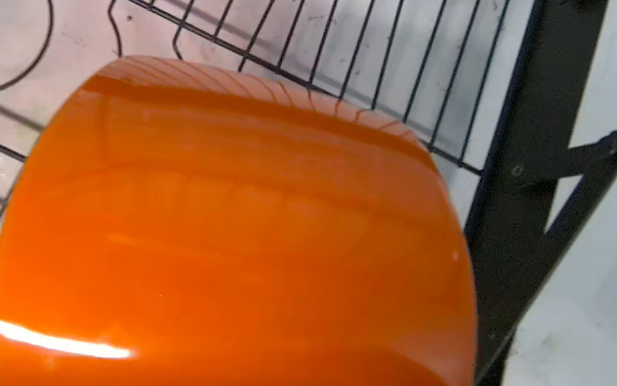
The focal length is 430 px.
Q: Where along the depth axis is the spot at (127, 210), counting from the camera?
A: Around 6.3 centimeters.
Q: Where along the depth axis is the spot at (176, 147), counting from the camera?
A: Around 7.0 centimeters.
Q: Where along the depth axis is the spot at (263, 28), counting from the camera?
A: Around 23.6 centimeters.
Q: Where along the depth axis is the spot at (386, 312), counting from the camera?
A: Around 7.3 centimeters.
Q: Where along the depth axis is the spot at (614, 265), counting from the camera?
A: Around 29.9 centimeters.
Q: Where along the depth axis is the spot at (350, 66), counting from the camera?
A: Around 24.9 centimeters.
